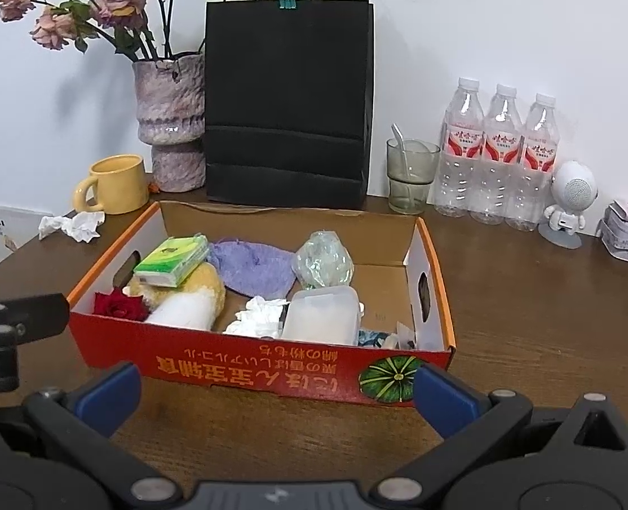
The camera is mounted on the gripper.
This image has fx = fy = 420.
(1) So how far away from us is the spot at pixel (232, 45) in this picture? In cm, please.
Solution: The depth is 56.6 cm.
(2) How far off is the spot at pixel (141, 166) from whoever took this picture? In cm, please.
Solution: 64.2 cm or so.
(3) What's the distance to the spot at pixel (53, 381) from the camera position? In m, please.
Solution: Depth: 0.334 m.
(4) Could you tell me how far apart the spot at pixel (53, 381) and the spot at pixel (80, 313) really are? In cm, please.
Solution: About 7.7 cm.
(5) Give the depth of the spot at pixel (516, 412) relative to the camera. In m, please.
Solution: 0.079 m or so.
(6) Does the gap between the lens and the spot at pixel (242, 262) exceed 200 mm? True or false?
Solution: True
